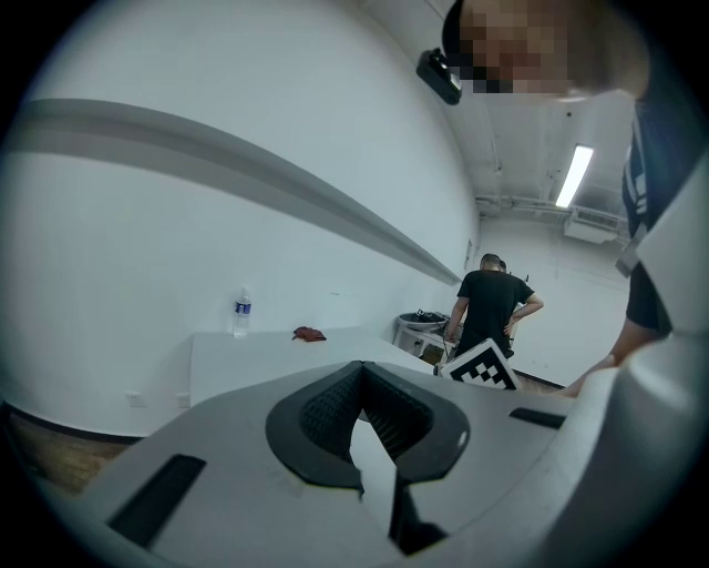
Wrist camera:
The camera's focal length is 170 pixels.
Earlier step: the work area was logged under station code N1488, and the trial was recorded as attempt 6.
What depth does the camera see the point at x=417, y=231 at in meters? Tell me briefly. Looks like 1.193 metres.
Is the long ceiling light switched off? No, the ceiling light is switched on.
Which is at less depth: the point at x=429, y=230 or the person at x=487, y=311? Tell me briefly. The person at x=487, y=311, by the look of it.
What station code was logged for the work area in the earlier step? Station code N1488
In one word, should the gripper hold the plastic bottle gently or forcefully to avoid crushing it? Gently
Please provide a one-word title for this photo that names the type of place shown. Room
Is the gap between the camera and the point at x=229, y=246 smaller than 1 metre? yes
